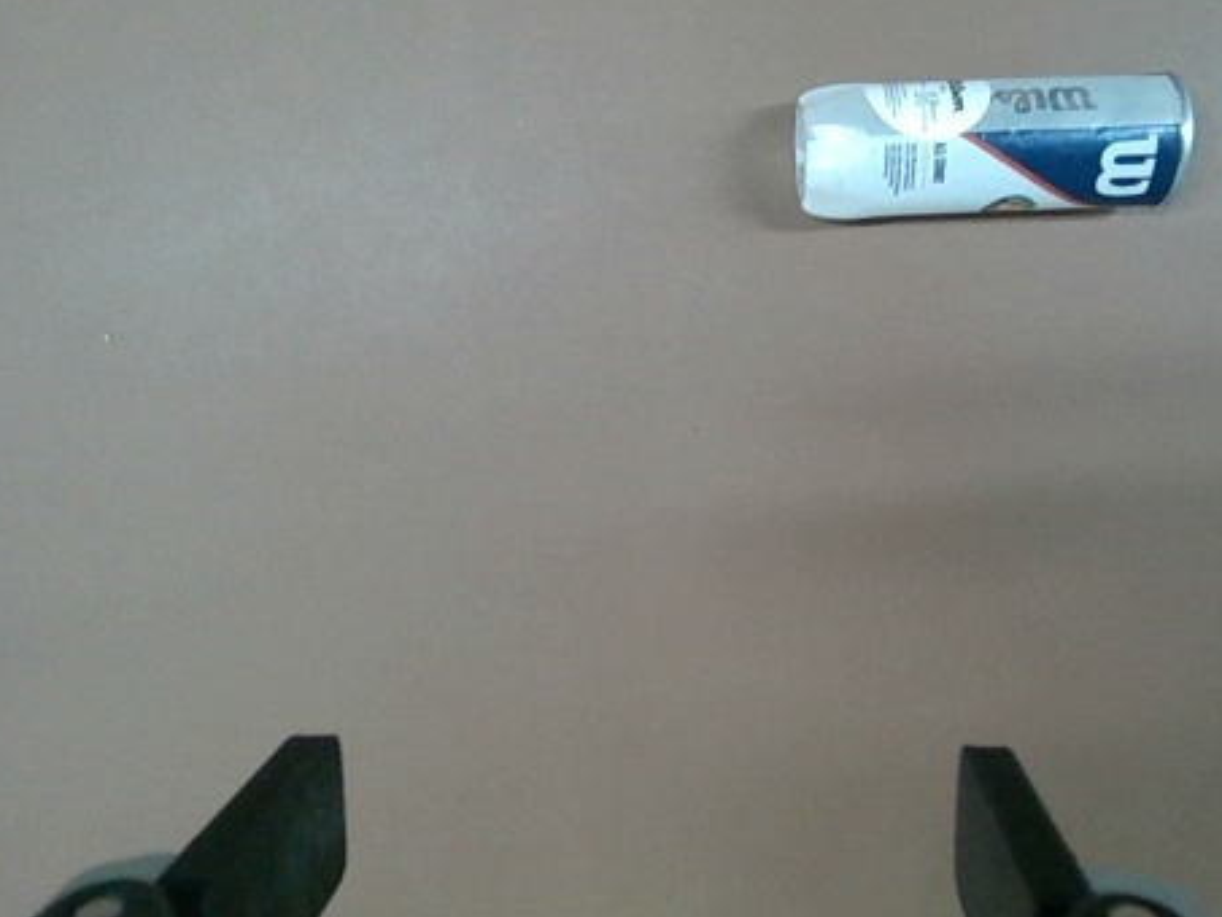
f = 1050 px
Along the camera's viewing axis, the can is five hundred sixty-eight millimetres out.
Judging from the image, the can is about two hundred sixteen millimetres long.
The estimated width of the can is seventy-two millimetres.
